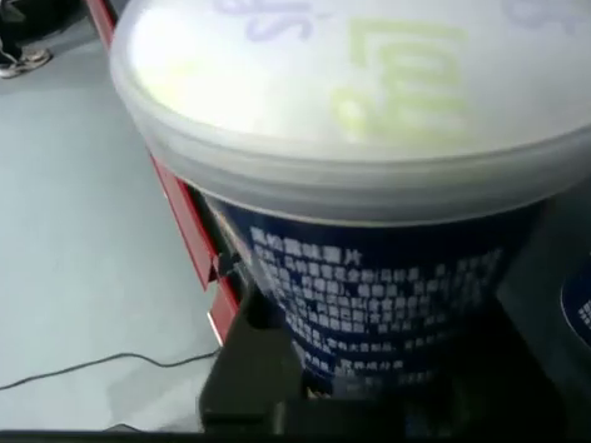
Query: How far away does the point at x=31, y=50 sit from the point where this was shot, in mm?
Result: 2307
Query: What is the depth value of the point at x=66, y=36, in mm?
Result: 2315
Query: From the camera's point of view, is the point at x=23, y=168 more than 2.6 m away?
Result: No.
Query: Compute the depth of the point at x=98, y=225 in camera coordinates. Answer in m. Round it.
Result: 1.49
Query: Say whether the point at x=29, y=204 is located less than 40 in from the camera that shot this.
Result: No.
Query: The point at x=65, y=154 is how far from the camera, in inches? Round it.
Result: 69
